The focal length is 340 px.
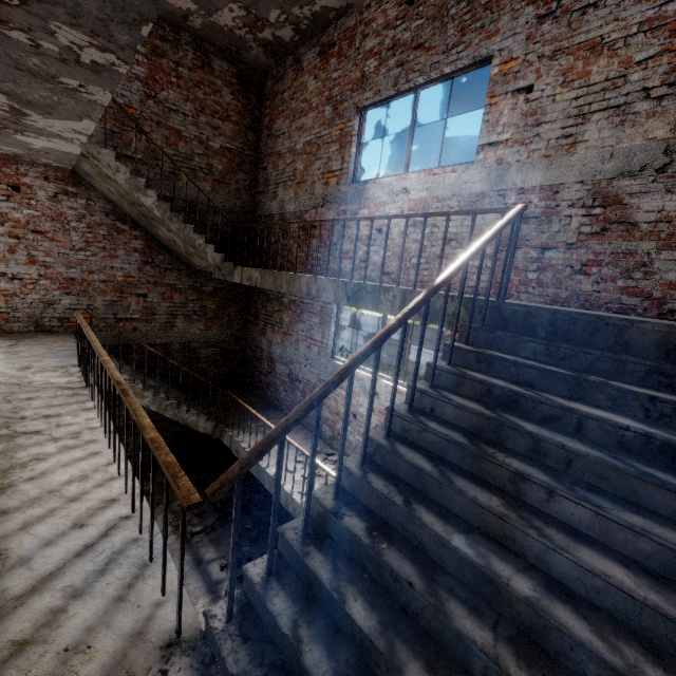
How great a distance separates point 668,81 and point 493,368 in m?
3.48

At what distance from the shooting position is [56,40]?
2.33m

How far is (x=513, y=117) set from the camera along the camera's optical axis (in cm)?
427

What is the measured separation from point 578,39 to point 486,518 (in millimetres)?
5079

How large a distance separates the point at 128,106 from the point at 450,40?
6.38m

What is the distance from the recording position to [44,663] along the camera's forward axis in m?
1.51

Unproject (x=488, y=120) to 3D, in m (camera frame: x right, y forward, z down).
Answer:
(2.01, 4.51, -2.89)

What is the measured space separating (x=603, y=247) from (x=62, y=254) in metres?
9.05

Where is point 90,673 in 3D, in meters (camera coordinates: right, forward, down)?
(-1.10, 1.50, 1.49)

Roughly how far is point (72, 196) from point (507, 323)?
8256mm

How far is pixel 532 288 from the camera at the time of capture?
4172 mm

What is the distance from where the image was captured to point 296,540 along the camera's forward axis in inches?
71.7

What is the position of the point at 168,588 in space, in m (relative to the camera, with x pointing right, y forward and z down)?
(-0.96, 1.92, 1.42)

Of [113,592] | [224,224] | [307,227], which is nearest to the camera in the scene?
[113,592]

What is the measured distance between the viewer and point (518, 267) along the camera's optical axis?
4293mm

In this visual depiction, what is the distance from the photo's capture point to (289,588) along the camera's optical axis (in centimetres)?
170

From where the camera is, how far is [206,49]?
7727 millimetres

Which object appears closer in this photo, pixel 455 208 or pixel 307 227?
pixel 455 208

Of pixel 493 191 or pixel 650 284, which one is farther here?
pixel 493 191

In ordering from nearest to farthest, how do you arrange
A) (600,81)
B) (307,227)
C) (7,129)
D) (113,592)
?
(113,592) < (600,81) < (7,129) < (307,227)

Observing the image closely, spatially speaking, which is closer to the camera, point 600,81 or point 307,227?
point 600,81

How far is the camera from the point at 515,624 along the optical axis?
1347 mm

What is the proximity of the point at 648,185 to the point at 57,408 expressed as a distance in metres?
6.71
